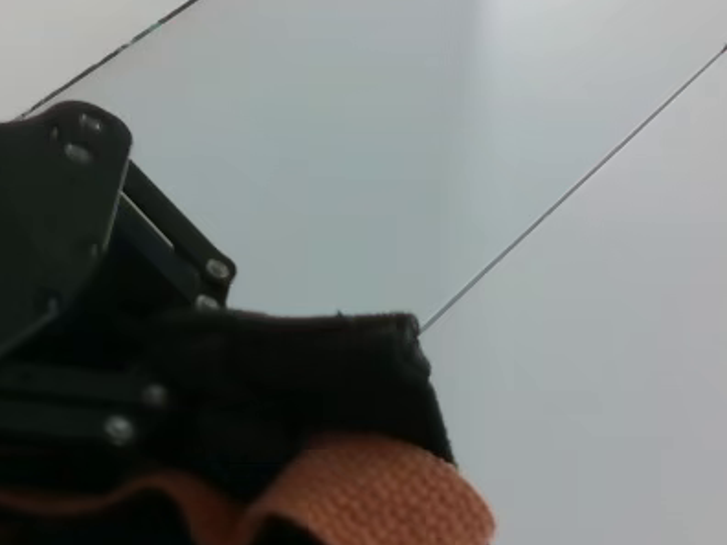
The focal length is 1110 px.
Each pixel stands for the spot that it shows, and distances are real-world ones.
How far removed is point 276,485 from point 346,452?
0.011 m

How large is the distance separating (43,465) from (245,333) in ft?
0.115

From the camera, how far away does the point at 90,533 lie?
16.3 cm

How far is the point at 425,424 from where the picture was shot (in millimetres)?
158

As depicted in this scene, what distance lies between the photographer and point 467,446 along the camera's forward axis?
547 mm

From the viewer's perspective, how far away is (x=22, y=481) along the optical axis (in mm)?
162

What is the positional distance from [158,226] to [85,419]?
0.139 feet

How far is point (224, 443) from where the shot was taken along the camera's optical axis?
16.6 cm

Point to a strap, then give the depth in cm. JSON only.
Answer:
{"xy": [391, 533], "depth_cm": 15.1}

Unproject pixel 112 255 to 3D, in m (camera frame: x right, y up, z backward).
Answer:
(-0.041, 0.003, -0.182)

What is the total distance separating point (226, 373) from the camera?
0.166 m

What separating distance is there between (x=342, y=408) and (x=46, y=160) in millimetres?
64

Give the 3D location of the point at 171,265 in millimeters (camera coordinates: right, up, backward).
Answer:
(-32, 1, -184)

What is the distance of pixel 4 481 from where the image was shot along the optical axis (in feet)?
0.529

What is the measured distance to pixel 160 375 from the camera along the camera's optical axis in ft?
0.549
